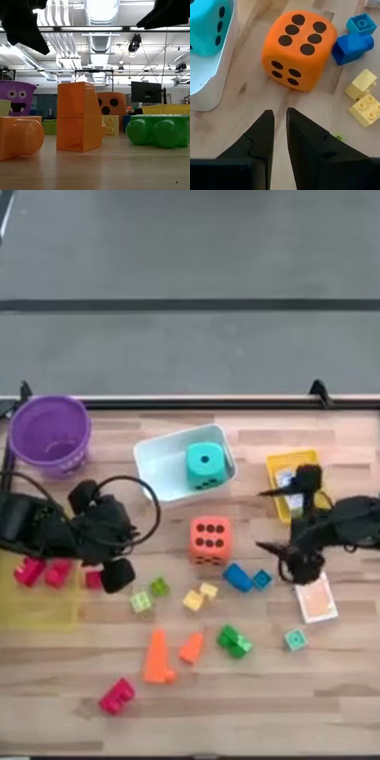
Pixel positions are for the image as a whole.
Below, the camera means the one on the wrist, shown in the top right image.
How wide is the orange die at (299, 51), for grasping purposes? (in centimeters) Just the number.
7.5
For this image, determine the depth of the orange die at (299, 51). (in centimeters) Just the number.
22.4
